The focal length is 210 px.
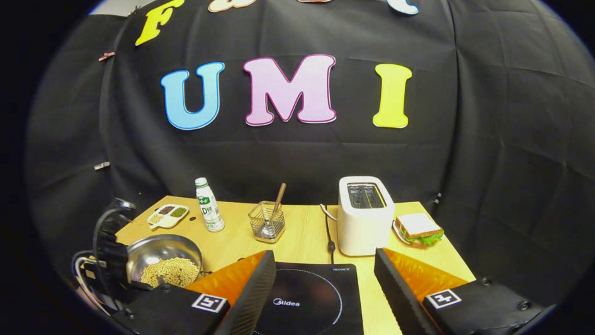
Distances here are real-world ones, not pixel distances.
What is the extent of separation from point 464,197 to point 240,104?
3.764ft

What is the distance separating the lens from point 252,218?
1.825ft

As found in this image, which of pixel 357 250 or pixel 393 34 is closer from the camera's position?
pixel 357 250

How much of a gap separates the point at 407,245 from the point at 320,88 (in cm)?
72.7

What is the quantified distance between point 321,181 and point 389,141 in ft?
1.229

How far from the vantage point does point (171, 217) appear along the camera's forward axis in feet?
2.214

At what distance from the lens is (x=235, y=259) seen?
1.638 ft

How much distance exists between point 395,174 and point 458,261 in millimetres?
597

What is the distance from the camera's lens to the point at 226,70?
2.450 ft

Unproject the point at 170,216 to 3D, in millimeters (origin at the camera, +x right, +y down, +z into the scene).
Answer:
(-520, 223, 679)

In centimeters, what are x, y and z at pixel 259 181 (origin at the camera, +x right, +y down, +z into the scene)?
(-17.5, 7.2, 90.9)

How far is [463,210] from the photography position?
719 mm

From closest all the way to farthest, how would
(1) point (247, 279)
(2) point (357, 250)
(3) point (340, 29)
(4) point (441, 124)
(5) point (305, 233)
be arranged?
(1) point (247, 279) < (2) point (357, 250) < (5) point (305, 233) < (3) point (340, 29) < (4) point (441, 124)

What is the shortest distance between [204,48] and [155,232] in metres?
0.894

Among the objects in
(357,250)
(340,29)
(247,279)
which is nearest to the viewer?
(247,279)

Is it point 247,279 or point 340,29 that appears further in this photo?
point 340,29

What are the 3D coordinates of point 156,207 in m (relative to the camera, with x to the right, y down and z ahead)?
(-0.680, 0.213, 0.775)

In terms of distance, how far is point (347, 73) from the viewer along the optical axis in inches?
29.57

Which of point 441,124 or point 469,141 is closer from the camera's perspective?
point 469,141

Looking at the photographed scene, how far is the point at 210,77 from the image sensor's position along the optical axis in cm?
75.3

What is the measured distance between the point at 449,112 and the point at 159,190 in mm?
1577

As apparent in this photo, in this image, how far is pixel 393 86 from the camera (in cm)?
75.5

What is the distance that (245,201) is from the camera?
0.938 metres
